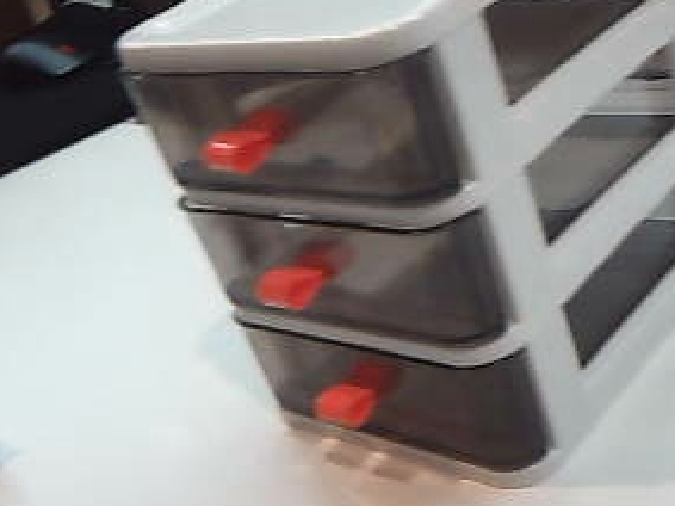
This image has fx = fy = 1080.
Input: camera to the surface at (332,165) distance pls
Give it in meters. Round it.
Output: The camera is 0.33m from the surface at (332,165).
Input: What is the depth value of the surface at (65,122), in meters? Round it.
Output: It's roughly 0.87m from the lens.
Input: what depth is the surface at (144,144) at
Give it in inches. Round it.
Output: It's 32in away.
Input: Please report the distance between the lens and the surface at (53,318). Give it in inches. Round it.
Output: Close to 23in.
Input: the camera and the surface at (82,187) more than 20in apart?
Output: yes
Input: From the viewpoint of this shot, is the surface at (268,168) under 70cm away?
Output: yes
